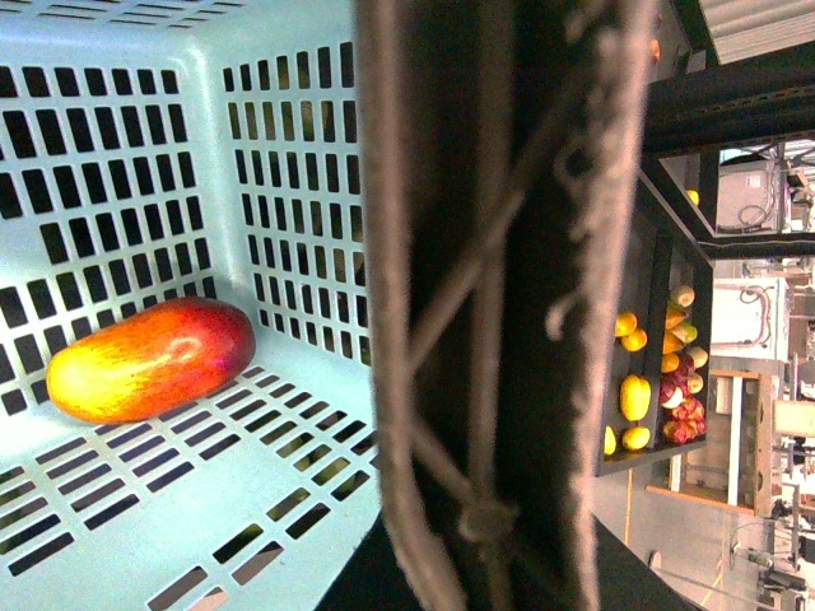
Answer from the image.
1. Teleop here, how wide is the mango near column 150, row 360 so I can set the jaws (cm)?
Approximately 5.6 cm.
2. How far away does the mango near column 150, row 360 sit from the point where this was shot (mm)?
Approximately 271 mm.
